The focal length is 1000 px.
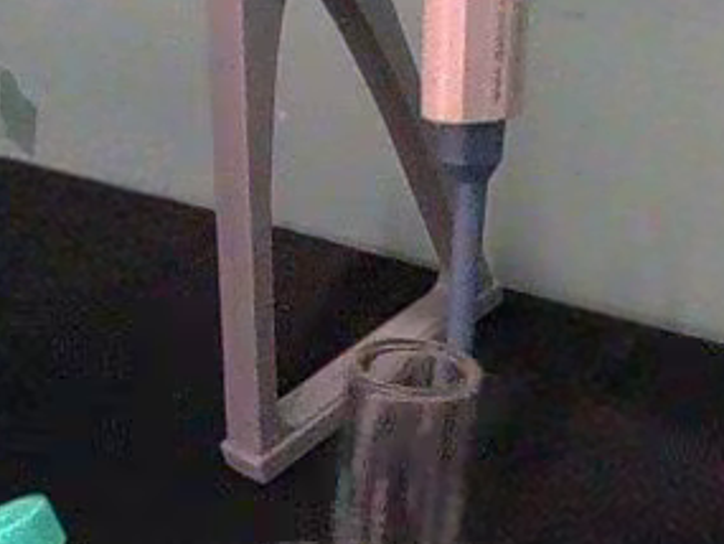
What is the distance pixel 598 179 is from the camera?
1.493 feet

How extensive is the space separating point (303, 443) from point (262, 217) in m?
0.103

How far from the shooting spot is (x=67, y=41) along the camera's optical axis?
0.722 m

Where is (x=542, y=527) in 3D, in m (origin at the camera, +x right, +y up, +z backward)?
(0.065, -0.092, -0.363)

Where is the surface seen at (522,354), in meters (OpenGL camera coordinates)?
(0.073, -0.038, -0.463)

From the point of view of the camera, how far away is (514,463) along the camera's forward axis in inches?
15.58

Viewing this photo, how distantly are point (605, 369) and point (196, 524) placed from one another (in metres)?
0.186

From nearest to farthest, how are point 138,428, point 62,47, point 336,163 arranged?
1. point 138,428
2. point 336,163
3. point 62,47

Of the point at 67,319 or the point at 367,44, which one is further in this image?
the point at 67,319

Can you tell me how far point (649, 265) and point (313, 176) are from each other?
0.217m

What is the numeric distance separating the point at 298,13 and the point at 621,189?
0.669 feet

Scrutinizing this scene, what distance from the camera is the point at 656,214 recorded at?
1.452 ft

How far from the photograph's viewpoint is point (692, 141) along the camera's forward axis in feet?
1.361

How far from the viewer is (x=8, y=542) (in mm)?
218

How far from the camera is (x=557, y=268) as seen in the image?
1.619 ft

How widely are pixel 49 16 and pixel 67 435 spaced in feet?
1.239

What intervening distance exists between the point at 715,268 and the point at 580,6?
0.126 m

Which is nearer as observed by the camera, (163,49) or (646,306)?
(646,306)

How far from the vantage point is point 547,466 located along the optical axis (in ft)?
1.286

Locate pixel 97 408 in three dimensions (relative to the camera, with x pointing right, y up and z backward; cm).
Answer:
(-12.9, -6.6, -48.6)

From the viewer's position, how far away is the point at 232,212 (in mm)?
383

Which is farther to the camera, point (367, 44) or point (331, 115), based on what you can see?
point (331, 115)

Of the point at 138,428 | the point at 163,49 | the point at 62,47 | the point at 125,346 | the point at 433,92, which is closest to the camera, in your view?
the point at 433,92
